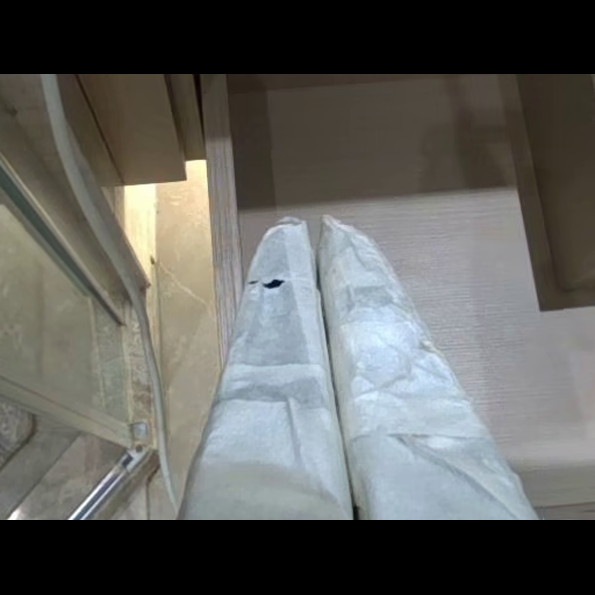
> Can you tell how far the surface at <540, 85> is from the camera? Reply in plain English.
Approximately 62.4cm.
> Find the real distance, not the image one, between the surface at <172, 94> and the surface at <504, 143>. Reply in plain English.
approx 29.1cm
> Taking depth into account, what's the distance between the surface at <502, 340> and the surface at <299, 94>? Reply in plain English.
Close to 26.9cm.
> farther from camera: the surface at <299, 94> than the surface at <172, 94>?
Yes.
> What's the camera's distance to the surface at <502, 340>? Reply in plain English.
61.9cm.
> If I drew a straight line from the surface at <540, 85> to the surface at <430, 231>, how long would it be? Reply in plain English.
Estimated: 14.8cm.
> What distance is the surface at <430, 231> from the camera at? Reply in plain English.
Looks like 63.5cm.
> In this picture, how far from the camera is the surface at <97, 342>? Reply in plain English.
68.1cm.
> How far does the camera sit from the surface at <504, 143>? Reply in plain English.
The camera is 65.6cm from the surface at <504, 143>.
